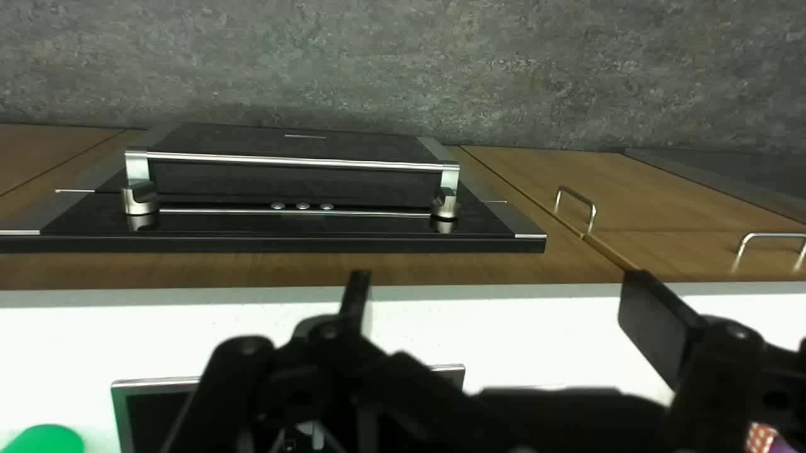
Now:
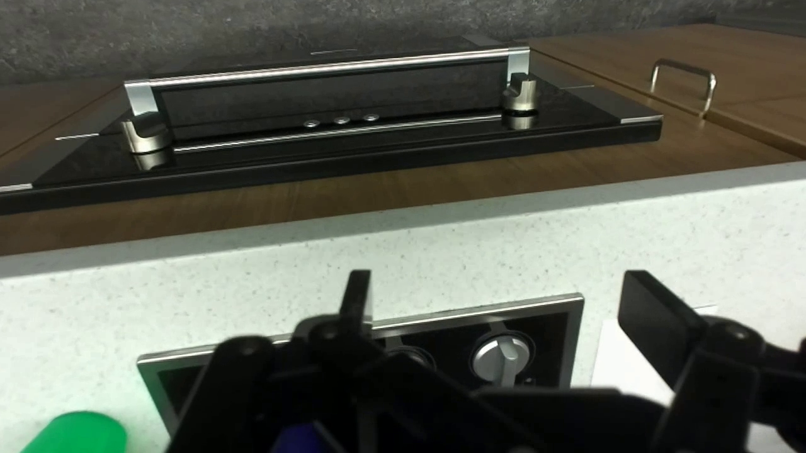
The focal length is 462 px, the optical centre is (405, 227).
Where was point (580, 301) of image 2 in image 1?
[462, 370]
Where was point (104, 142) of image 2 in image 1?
[103, 202]
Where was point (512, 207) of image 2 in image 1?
[417, 295]
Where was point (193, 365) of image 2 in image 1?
[158, 392]
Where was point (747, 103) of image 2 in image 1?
[616, 231]
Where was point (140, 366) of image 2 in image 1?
[112, 389]
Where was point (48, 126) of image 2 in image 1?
[42, 171]
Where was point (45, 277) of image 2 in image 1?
[56, 311]
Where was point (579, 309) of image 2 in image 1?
[461, 376]
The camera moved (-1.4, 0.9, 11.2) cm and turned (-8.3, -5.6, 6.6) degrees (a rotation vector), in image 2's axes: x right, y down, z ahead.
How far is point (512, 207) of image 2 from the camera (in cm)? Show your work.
Same point in image 1: (417, 295)
Lens distortion: small
With the camera's turn undone = (417, 295) rotated by (8.3, 5.6, -6.6) degrees = (466, 224)
Shift in x = 466 - 512 = -46 px
Pixels from centre = 466 - 405 = 61 px
Depth = (focal length * move right - pixels from centre * move ahead) / shift = (462 * (-1.4) - 61 * 11.2) / (-46) = (-646.8 - 683.2) / (-46) = -1330 / (-46) = 28.9 cm
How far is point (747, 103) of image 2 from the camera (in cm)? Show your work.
Same point in image 1: (616, 231)
Lens distortion: small
With the camera's turn undone = (616, 231) rotated by (8.3, 5.6, -6.6) degrees = (672, 133)
Shift in x = 672 - 747 = -75 px
Pixels from centre = 672 - 405 = 267 px
Depth = (focal length * move right - pixels from centre * move ahead) / shift = (462 * (-1.4) - 267 * 11.2) / (-75) = (-646.8 - 2990.4) / (-75) = -3637.2 / (-75) = 48.5 cm
